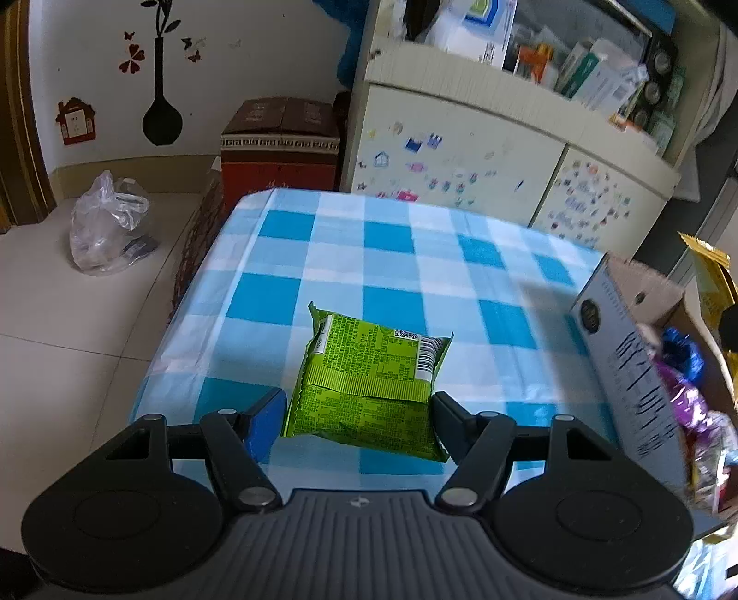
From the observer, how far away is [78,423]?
1.303ft

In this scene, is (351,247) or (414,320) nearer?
(414,320)

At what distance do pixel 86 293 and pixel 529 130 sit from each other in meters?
0.84

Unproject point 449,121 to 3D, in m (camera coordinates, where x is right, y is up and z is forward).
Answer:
(0.103, 0.221, 0.335)

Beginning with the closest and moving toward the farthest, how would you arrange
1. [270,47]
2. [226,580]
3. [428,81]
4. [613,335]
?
[226,580]
[613,335]
[428,81]
[270,47]

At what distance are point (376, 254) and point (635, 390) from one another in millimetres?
275

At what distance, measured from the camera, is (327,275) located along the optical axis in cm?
30.2

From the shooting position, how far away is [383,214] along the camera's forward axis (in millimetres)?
385

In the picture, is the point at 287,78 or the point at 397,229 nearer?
the point at 397,229

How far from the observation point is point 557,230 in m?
0.44

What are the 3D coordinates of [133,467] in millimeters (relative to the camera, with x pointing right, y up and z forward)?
(-53, -35, 62)

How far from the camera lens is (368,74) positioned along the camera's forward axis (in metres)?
0.30

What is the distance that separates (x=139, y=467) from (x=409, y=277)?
281 mm

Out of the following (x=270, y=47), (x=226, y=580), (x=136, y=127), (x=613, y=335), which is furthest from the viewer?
(x=136, y=127)

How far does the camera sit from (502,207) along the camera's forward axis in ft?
1.37

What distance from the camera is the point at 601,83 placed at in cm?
26.4

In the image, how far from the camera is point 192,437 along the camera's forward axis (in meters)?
0.09

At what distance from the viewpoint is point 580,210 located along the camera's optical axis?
1.349 ft

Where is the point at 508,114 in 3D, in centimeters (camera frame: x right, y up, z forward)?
(17.3, 23.5, 32.1)

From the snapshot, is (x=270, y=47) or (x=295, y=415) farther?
(x=270, y=47)

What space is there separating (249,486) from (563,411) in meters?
0.26

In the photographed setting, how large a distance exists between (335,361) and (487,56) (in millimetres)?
386

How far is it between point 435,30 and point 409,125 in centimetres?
12.0
